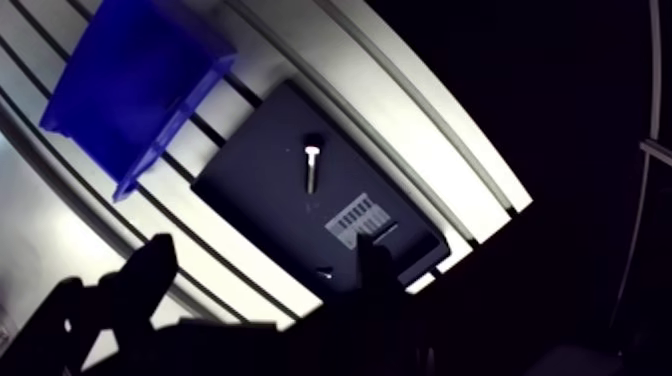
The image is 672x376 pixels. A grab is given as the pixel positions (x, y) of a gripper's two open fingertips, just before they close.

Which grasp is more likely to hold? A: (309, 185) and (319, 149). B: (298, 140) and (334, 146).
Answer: B

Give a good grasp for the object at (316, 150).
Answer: [[294, 166], [334, 168]]

